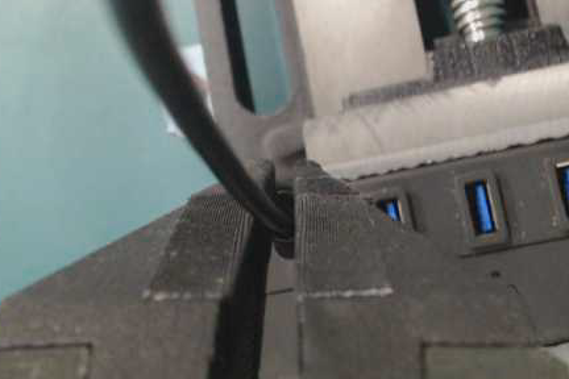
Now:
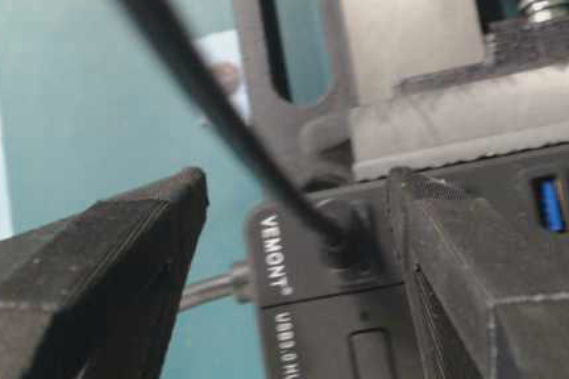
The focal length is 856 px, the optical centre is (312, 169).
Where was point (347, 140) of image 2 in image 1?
[302, 148]
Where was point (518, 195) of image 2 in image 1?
[454, 198]
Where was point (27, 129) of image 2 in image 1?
[6, 139]
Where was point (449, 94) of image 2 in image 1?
[392, 107]
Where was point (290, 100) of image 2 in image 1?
[253, 110]
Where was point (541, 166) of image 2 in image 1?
[474, 172]
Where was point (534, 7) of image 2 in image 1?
[470, 27]
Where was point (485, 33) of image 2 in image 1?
[427, 50]
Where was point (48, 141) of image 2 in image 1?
[26, 150]
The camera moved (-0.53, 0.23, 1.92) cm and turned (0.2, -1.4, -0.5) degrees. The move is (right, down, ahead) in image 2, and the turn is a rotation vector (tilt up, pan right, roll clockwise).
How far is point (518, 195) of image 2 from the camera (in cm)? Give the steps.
Match in image 1: (454, 198)
Lens distortion: small
Without the rotation = (454, 198) rotated by (-0.2, 1.4, 0.5) degrees = (475, 202)
Disparity in x = 475 - 518 = -43 px
Pixels from centre = 475 - 312 = 163 px
Depth = (focal length * move right - pixels from centre * move ahead) / disparity = (856 * (-0.53) - 163 * 1.92) / (-43) = (-453.68 - 312.96) / (-43) = -766.64 / (-43) = 17.8 cm
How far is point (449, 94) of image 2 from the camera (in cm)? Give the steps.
Match in image 1: (392, 107)
Lens distortion: small
Without the rotation = (392, 107) rotated by (-0.2, 1.4, 0.5) degrees = (414, 111)
Disparity in x = 414 - 449 = -35 px
Pixels from centre = 414 - 312 = 102 px
Depth = (focal length * move right - pixels from centre * move ahead) / disparity = (856 * (-0.53) - 102 * 1.92) / (-35) = (-453.68 - 195.84) / (-35) = -649.52 / (-35) = 18.6 cm
